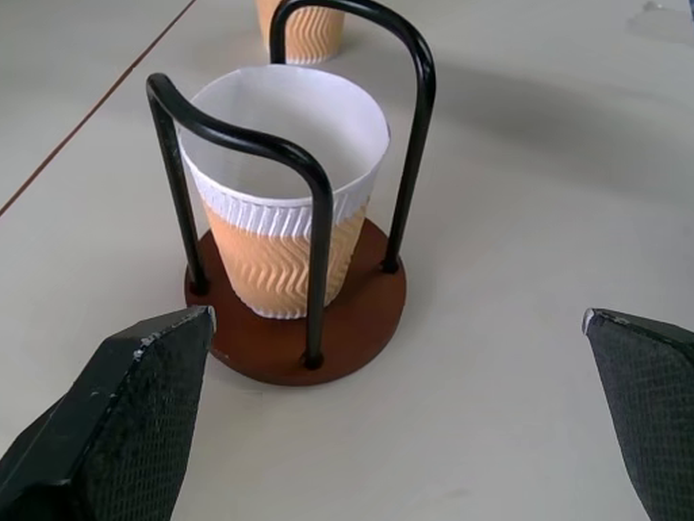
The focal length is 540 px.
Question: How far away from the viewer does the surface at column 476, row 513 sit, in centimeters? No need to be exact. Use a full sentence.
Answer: The estimated depth of the surface at column 476, row 513 from the camera is 20 centimeters.

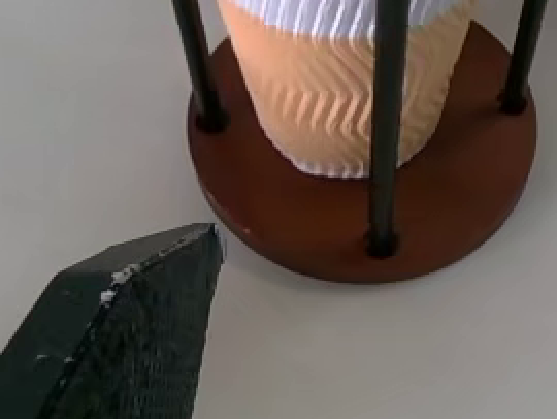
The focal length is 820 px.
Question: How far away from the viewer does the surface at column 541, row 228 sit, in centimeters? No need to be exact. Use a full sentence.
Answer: The estimated depth of the surface at column 541, row 228 from the camera is 22 centimeters.

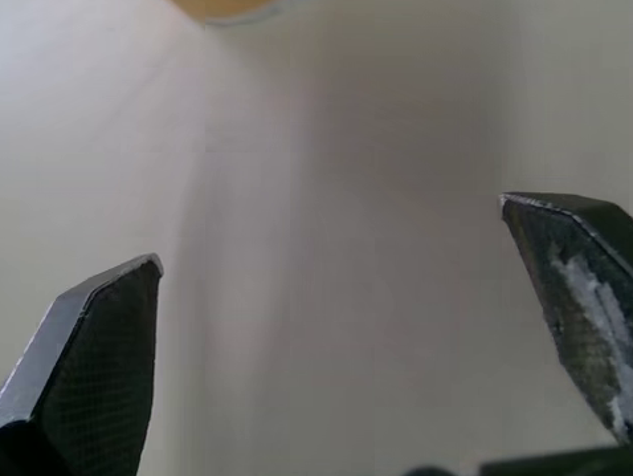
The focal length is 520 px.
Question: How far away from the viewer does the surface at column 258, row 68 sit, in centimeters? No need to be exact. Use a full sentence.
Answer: The estimated depth of the surface at column 258, row 68 from the camera is 14 centimeters.

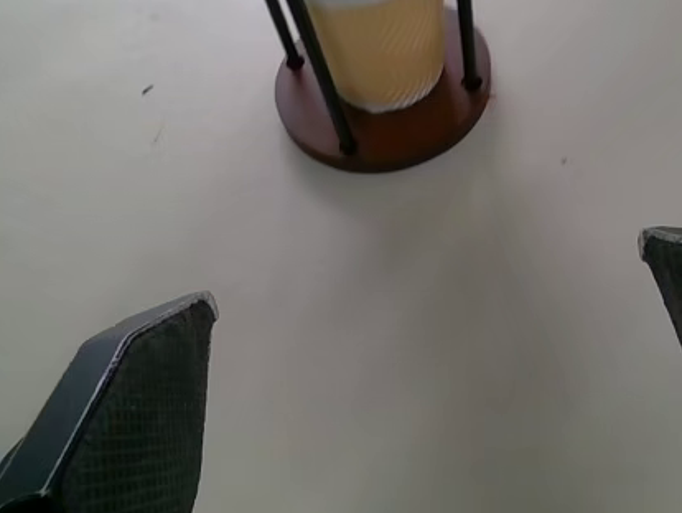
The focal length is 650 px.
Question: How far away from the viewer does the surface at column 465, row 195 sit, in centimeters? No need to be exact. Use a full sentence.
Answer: The estimated depth of the surface at column 465, row 195 from the camera is 26 centimeters.

